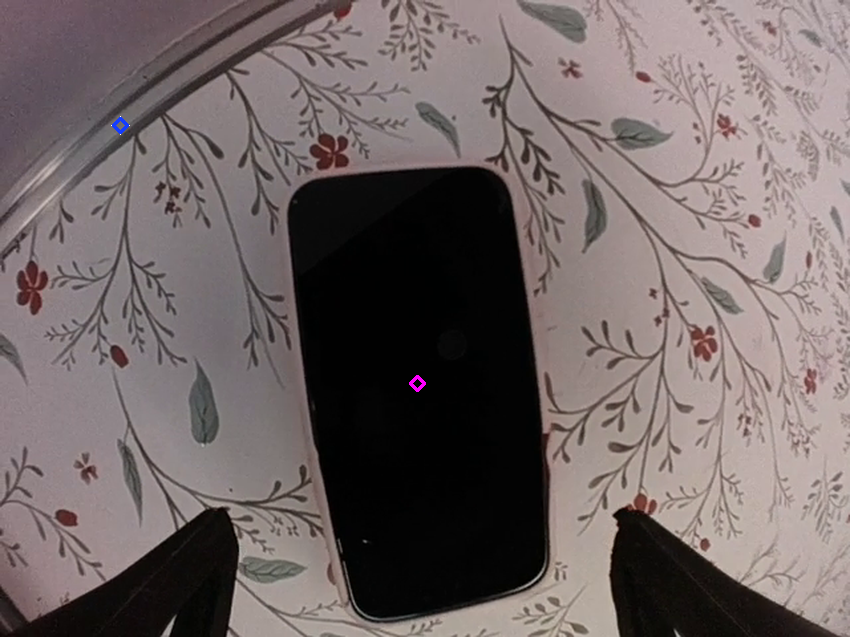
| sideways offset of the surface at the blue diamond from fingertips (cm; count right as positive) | -11.2 |
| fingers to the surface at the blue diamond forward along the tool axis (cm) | 8.6 |
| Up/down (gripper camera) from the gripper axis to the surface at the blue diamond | up |
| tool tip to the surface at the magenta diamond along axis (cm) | 4.9 |
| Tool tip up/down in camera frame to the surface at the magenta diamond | up |
